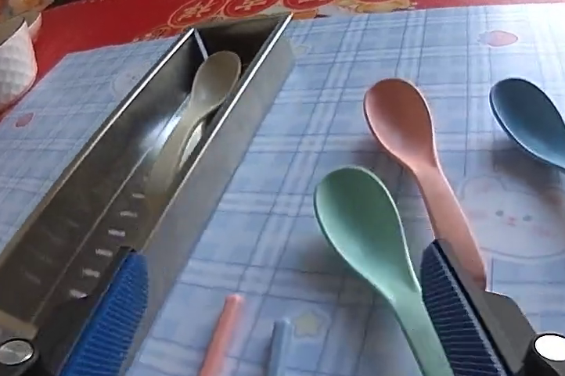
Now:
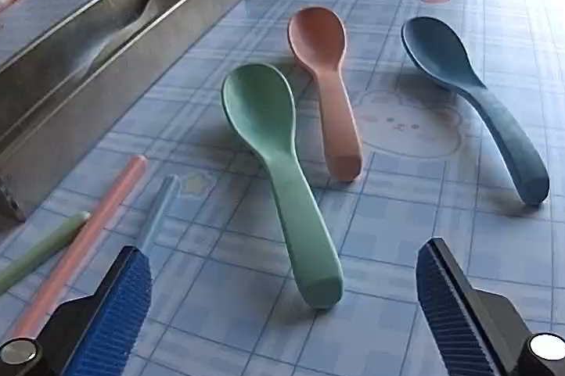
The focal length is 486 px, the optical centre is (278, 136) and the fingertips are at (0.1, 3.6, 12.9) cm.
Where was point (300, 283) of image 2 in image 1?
out of view
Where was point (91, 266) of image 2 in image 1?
out of view
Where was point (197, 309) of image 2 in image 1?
out of view
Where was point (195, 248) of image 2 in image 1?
out of view
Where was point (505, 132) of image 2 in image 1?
out of view
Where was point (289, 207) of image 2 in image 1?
[430, 358]
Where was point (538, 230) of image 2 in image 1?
out of view
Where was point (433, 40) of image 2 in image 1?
[525, 108]
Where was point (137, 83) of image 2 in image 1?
[209, 196]
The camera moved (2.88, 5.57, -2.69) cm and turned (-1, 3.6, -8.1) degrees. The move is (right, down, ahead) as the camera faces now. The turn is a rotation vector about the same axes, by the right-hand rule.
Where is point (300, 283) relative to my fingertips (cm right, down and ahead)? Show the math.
In image 1: out of view, so can't triangulate
Estimated depth ≈ 16.5 cm
Right of the camera ≈ 0.8 cm
Down from the camera ≈ 5.2 cm
Offset = (right, down, depth) - fingertips = (0.8, 5.2, 16.5) - (0.1, 3.6, 12.9) = (0.7, 1.6, 3.6) cm
Would closing now pinch that exact spot? no
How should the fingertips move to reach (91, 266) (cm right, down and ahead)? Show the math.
In image 1: out of view, so can't triangulate
Estimated depth ≈ 19.5 cm
Right of the camera ≈ -8.2 cm
Down from the camera ≈ 5.7 cm
Offset = (right, down, depth) - fingertips = (-8.2, 5.7, 19.5) - (0.1, 3.6, 12.9) = (-8.3, 2.1, 6.6) cm
Would closing now pinch that exact spot? no
